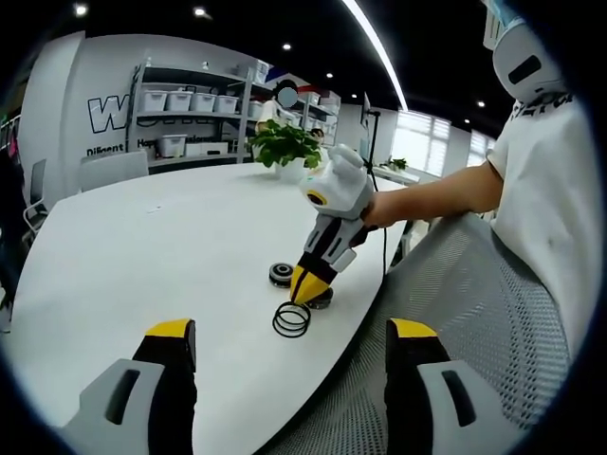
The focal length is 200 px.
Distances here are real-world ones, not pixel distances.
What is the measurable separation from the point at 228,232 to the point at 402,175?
384.1 centimetres

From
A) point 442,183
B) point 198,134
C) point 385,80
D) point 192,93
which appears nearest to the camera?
point 442,183

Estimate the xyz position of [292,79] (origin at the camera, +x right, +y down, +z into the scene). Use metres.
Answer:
(-0.133, -3.211, 3.357)

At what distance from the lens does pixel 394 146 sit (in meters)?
4.912

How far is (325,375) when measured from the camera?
170 mm

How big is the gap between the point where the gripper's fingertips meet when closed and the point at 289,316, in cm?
14.0

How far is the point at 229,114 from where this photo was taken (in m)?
2.086

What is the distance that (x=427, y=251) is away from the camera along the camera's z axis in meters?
0.294

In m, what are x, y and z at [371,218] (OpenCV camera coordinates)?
(0.098, -0.017, 0.260)

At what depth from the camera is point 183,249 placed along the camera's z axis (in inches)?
13.29

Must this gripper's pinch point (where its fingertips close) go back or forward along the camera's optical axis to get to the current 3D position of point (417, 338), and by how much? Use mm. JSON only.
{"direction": "back", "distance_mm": 39}

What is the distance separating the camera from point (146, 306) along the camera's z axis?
7.94 inches

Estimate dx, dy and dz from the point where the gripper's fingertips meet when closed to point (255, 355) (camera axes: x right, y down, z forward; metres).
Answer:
(-0.050, 0.077, 0.068)

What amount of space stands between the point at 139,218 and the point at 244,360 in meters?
0.482

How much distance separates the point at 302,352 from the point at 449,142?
20.137 ft

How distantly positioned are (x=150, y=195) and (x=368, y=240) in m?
0.753

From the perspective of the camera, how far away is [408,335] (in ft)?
0.267

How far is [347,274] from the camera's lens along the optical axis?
347mm

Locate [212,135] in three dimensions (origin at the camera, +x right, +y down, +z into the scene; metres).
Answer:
(-1.297, -1.448, 2.587)

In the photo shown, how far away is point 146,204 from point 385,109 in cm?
624.8

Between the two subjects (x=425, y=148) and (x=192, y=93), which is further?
(x=425, y=148)

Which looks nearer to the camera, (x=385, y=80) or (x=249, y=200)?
(x=249, y=200)

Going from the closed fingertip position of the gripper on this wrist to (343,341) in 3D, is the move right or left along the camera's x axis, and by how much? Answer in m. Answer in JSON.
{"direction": "right", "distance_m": 0.051}

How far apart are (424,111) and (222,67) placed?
508.3 cm

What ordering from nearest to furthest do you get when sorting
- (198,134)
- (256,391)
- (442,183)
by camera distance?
(256,391) < (442,183) < (198,134)

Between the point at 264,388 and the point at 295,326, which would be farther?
the point at 295,326

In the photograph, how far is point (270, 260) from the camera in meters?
0.355
